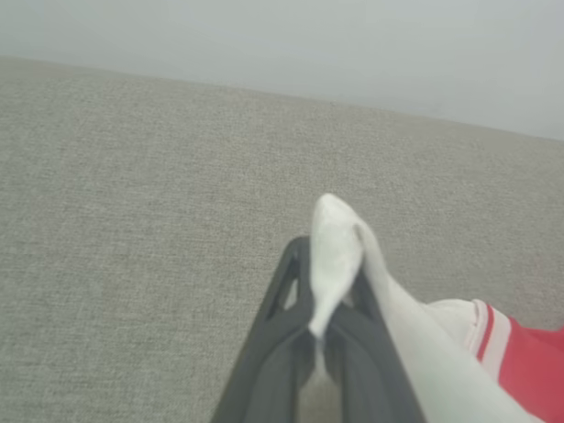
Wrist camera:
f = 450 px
the spot at pixel [14, 91] depth estimate ... 36 centimeters.
estimated depth of the spot at pixel [237, 54] ... 57 centimeters.
line length the spot at pixel [267, 109] to the spot at pixel [292, 219] ... 15 centimeters.
range to the spot at pixel [292, 219] ... 28 centimeters.
measured depth of the spot at pixel [267, 109] ... 39 centimeters.
the spot at pixel [497, 5] depth from viewpoint ... 52 centimeters.
